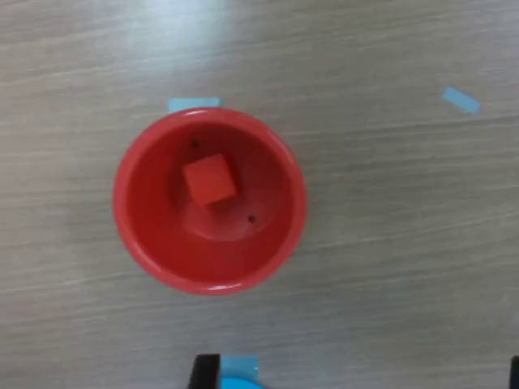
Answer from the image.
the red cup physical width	95 mm
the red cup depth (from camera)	283 mm
